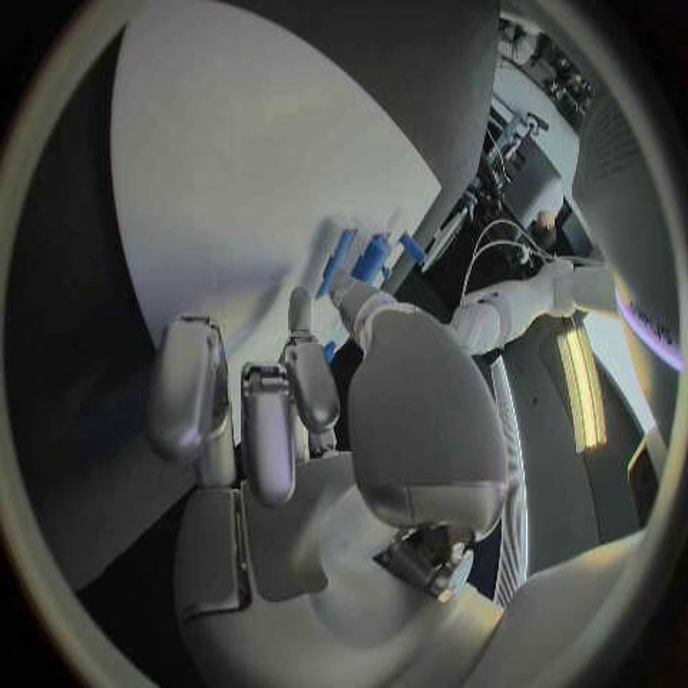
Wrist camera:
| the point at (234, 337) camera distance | 12 centimeters |
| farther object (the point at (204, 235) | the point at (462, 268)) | The point at (462, 268) |
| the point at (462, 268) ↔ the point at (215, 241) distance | 294 centimeters |
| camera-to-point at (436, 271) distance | 239 centimeters |
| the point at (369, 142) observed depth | 9 centimeters |
